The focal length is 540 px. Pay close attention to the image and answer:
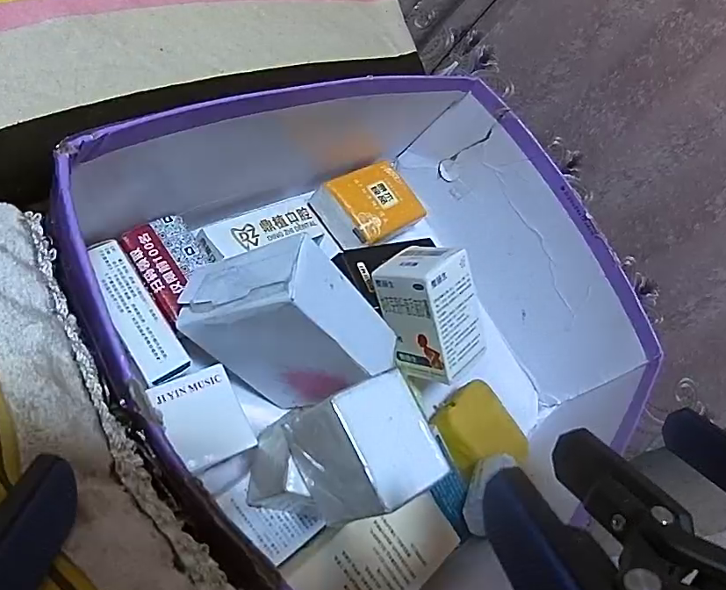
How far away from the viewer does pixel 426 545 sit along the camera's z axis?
0.24 metres

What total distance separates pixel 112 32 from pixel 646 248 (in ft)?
2.93

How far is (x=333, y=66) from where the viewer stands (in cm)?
28.6

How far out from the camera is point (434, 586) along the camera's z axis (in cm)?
24.9

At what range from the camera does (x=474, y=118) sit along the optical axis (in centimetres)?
38.2

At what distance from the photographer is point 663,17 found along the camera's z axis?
2.337ft

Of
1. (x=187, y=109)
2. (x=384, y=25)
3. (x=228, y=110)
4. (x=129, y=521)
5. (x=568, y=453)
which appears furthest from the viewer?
(x=384, y=25)

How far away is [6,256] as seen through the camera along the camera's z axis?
0.13 m

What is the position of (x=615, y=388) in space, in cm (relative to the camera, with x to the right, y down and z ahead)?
(18.3, 6.4, 35.6)

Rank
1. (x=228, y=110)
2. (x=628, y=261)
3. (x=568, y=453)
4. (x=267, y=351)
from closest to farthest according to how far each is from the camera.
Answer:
(x=568, y=453) → (x=228, y=110) → (x=267, y=351) → (x=628, y=261)

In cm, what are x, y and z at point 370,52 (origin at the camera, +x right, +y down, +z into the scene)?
(0.8, -15.2, 31.9)

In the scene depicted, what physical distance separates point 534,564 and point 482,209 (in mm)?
348

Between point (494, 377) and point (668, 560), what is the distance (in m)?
0.30

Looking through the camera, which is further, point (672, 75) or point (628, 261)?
point (628, 261)

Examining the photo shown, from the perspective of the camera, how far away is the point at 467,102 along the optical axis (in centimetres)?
37.7

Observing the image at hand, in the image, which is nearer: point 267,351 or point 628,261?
point 267,351

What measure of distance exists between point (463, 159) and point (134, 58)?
0.26 metres

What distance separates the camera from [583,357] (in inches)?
15.34

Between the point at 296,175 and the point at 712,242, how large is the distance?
77.0 centimetres

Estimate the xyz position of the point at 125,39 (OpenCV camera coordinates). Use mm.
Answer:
(-104, -119, 212)

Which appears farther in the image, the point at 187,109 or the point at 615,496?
the point at 187,109

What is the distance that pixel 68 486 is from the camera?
0.299 ft

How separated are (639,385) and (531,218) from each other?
144 millimetres
